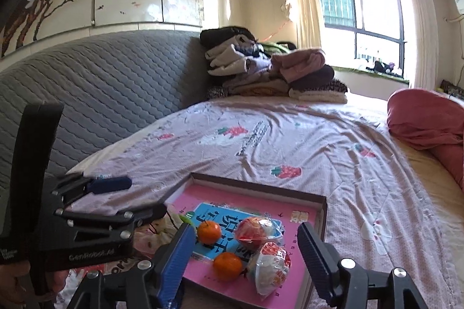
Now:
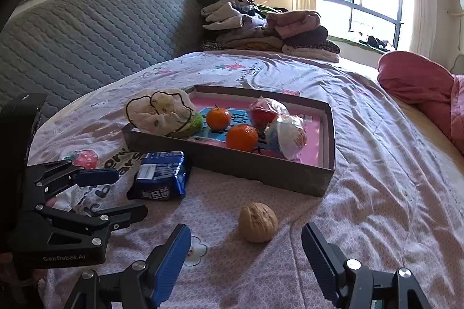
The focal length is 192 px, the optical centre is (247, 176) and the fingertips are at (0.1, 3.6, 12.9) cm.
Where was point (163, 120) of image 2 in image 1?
[155, 241]
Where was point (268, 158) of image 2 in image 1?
[245, 303]
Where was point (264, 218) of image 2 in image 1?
out of view
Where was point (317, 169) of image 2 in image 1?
out of view
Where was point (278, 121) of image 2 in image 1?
[259, 261]
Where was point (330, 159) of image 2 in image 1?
[308, 296]
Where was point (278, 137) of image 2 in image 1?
[255, 280]
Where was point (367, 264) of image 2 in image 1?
out of view
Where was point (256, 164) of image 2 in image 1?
[236, 303]
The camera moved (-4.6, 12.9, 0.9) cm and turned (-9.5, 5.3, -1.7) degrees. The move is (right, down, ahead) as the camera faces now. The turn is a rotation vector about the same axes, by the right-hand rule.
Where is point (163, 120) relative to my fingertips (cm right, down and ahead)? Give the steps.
Match in image 1: (155, 241)
Lens distortion: too large to triangulate
Estimated depth: about 23.7 cm
Right of the camera: about -11.5 cm
Down from the camera: about -7.7 cm
From the fingertips = (right, down, depth) - fingertips = (-11.5, -7.7, 23.7) - (0.1, 3.6, 12.9) = (-11.6, -11.3, 10.8) cm
Would the fingertips close on that exact spot? no
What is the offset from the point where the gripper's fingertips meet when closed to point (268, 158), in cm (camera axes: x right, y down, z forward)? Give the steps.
Match in image 1: (245, 303)
Lens distortion: too large to triangulate
Estimated depth: about 19.2 cm
Right of the camera = (x - centre x) * depth / focal length = (268 - 247) * 19.2 / 192 = 2.1 cm
Down from the camera = (y - centre y) * depth / focal length = (158 - 176) * 19.2 / 192 = -1.8 cm
From the fingertips = (right, down, depth) - fingertips = (2.1, -1.8, 19.2) - (0.1, 3.6, 12.9) = (2.0, -5.4, 6.3) cm
Would the fingertips close on that exact spot? no
